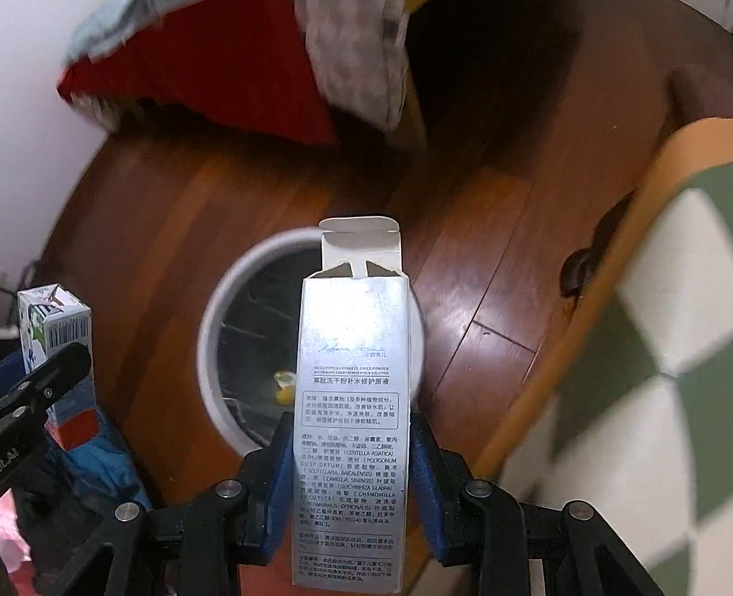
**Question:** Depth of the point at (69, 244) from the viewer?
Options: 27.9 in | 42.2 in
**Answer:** 42.2 in

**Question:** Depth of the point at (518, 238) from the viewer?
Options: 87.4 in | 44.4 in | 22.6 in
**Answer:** 22.6 in

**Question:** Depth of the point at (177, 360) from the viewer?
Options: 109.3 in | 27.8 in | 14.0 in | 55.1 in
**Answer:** 27.8 in

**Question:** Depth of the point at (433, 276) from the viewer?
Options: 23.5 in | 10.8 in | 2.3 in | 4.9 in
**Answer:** 23.5 in

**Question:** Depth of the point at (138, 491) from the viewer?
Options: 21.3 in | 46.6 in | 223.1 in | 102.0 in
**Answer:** 21.3 in

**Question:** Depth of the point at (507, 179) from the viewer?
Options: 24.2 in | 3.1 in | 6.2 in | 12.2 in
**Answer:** 24.2 in

